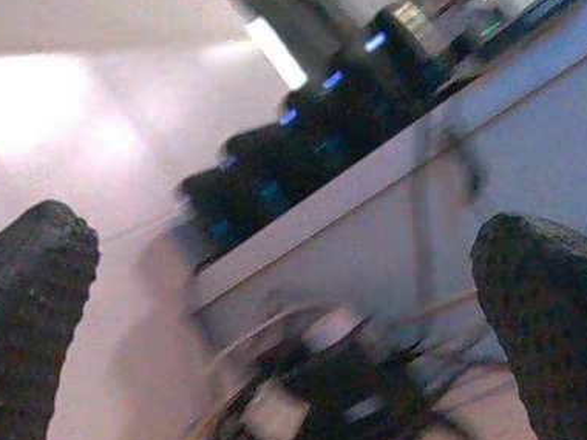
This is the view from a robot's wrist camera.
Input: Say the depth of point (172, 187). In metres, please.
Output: 0.874 metres
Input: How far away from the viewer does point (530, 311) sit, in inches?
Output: 3.5 inches
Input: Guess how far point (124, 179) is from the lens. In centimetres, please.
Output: 81.6 centimetres
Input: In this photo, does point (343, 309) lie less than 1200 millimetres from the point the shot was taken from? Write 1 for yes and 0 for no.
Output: 1
